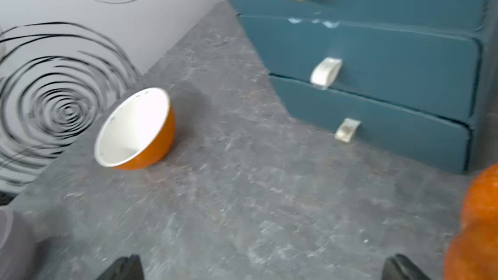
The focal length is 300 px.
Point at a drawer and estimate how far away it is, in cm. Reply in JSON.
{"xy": [412, 68], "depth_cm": 19.5}
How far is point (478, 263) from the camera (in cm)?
13.7
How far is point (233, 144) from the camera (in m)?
0.39
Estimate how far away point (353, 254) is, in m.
0.26
